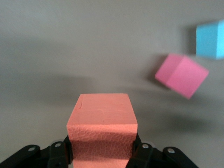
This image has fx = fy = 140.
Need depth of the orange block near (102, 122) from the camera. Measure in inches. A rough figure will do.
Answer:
4 inches
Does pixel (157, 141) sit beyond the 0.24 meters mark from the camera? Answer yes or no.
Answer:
yes
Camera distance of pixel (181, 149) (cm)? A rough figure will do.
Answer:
37 centimeters
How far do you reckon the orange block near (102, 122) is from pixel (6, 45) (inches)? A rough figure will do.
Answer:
11 inches
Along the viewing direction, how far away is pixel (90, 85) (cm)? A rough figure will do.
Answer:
30 centimeters
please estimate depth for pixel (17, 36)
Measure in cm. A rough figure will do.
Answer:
27 centimeters
